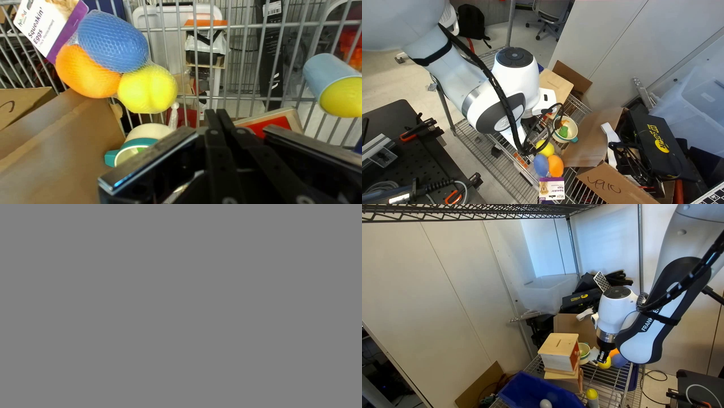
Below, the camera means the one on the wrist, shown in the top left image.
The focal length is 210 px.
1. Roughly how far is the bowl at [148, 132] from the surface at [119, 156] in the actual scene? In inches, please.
approx 2.9 inches
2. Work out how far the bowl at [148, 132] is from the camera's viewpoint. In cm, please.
Depth: 32.6 centimeters.
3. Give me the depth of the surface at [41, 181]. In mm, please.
The surface at [41, 181] sits about 270 millimeters away.
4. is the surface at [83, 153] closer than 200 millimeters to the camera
no
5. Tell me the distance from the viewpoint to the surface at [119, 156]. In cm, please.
Around 35.1 centimeters.
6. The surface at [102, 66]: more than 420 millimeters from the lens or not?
no
